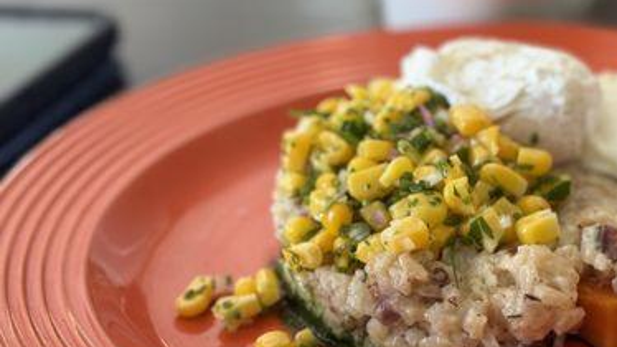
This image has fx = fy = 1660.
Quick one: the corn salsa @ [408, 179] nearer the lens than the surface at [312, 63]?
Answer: yes
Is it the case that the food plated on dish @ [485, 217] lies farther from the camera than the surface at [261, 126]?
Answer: no
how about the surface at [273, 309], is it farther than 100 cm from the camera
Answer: no
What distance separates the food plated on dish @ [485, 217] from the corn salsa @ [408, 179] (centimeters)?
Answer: approximately 2.9 cm
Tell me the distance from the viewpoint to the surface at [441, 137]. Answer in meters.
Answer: approximately 0.495 m
